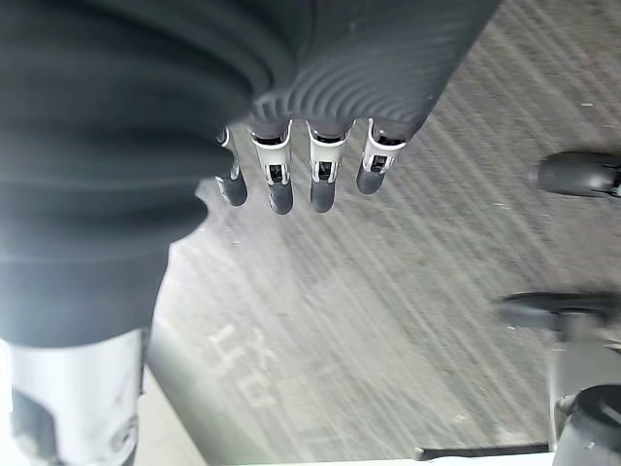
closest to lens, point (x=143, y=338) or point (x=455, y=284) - Point (x=143, y=338).
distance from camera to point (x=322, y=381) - 1096 mm.
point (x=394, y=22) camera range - 64 mm.
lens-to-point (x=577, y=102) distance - 461 mm.
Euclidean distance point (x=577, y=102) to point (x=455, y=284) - 380 mm.
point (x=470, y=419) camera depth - 769 mm.
